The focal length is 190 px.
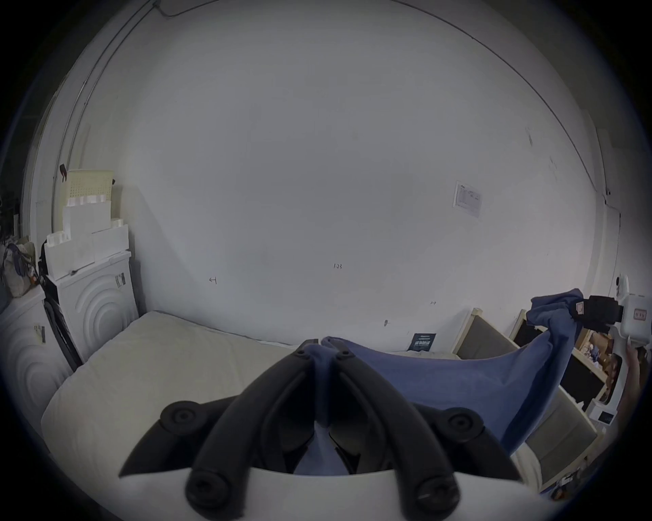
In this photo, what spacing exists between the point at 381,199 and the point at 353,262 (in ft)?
1.08

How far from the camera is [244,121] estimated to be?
0.72m

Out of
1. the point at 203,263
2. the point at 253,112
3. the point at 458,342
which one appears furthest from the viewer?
the point at 458,342

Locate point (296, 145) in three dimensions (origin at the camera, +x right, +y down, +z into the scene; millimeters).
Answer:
(-138, -534, 776)

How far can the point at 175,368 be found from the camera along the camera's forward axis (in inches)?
21.94

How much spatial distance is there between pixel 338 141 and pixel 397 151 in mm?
289

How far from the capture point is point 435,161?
808 millimetres

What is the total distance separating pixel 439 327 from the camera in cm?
105.4

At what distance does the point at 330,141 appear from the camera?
0.78 metres

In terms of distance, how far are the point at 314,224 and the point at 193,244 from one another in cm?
65.5

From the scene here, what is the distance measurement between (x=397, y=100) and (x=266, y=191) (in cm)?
82.5

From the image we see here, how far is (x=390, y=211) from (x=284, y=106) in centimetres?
73.2

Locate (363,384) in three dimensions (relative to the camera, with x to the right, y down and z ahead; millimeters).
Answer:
(15, 50, 67)

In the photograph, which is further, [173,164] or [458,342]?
[458,342]

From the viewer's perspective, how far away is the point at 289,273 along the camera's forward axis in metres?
0.92

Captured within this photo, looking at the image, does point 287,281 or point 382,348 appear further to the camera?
point 382,348

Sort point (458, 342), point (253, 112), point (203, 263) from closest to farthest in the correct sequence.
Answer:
point (253, 112)
point (203, 263)
point (458, 342)

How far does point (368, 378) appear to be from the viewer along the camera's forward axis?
0.232 feet

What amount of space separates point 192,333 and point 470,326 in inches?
63.65

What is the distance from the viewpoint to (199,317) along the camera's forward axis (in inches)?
37.59

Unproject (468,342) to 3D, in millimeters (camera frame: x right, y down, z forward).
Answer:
(892, 511, 921)

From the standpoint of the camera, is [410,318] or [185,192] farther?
[410,318]

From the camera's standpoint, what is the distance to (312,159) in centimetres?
79.7
